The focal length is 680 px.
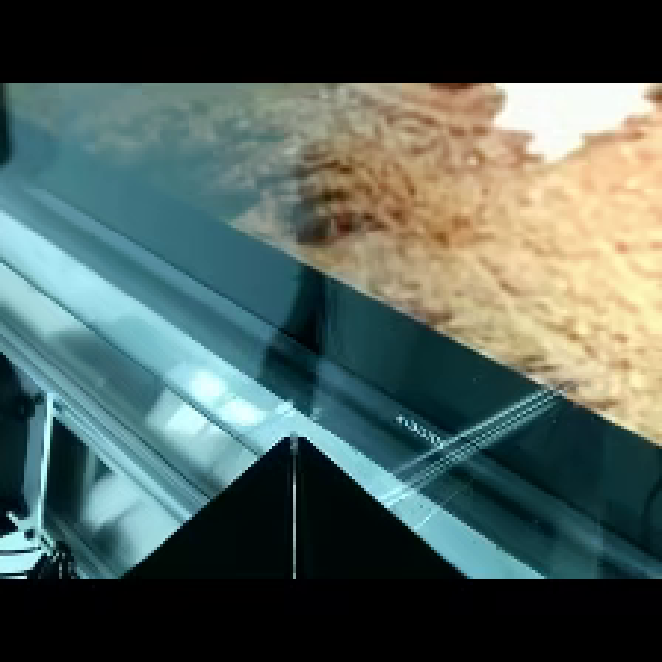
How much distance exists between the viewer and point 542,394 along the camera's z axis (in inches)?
12.05

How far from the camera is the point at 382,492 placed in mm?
362

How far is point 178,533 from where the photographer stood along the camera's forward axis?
0.136m

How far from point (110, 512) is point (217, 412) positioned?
0.592ft

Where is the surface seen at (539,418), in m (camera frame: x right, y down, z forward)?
(0.115, 0.023, 0.309)

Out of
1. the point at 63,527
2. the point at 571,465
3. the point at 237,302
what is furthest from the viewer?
the point at 63,527

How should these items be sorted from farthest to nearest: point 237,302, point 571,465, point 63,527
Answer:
point 63,527
point 237,302
point 571,465

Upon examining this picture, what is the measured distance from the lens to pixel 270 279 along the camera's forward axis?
0.406 m

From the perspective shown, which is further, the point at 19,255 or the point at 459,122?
the point at 19,255

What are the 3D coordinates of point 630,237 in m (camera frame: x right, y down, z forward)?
(0.136, -0.051, 0.269)

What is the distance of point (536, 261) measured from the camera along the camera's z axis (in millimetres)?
296

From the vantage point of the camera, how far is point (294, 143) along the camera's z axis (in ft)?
1.227

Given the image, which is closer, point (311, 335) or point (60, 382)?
point (311, 335)

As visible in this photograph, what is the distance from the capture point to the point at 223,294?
0.437 m

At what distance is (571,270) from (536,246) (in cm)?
1.8

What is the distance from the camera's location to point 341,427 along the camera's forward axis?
38.2cm

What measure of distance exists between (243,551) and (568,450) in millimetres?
220

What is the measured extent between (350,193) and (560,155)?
10.9 centimetres

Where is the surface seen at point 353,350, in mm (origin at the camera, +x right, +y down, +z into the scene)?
(36, -10, 374)

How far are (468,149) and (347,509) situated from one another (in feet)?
0.715

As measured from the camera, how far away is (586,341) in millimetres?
288

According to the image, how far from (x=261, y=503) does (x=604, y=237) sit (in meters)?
0.202

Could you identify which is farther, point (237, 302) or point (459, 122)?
point (237, 302)
